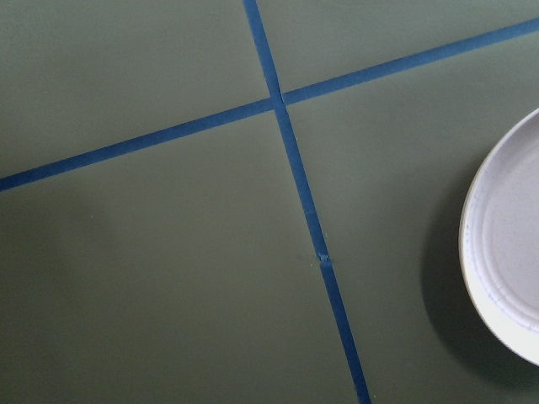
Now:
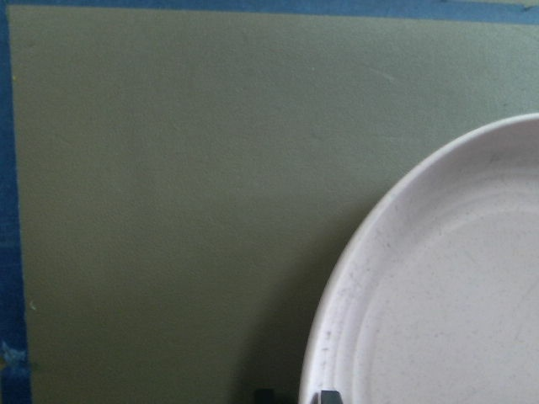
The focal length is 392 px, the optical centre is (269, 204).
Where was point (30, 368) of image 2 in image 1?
[331, 262]
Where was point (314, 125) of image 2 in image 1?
[441, 123]
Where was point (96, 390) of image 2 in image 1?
[360, 267]
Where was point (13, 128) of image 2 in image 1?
[302, 161]
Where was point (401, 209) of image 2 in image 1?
[497, 158]
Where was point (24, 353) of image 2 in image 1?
[327, 256]
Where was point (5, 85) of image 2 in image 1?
[294, 142]
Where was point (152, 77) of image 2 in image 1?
[355, 121]
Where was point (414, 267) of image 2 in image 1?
[509, 185]
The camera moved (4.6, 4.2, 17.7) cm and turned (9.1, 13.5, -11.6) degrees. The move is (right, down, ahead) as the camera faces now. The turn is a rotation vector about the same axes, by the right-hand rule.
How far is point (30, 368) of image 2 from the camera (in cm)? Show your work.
Match in image 1: (331, 262)
Lens distortion: small
Without the rotation = (331, 262) rotated by (-9.1, -13.5, 11.6) degrees = (219, 329)
Parallax in x = 219 − 30 = 189 px
Pixels from centre = 219 − 269 = -50 px
Depth = (focal length × move right − pixels from centre × move ahead) / parallax = (392 × 4.6 − (-50) × 17.7) / 189 = (1803.2 − (-885)) / 189 = 2688.2 / 189 = 14.2 cm
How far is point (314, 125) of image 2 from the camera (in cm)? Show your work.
Match in image 1: (441, 123)
Lens distortion: small
Without the rotation = (441, 123) rotated by (-9.1, -13.5, 11.6) degrees = (344, 214)
Parallax in y = 214 − 125 = 89 px
Pixels from centre = 214 − 204 = 10 px
Depth = (focal length × move down − pixels from centre × move ahead) / parallax = (392 × 4.2 − 10 × 17.7) / 89 = (1646.4 − 177) / 89 = 1469.4 / 89 = 16.5 cm
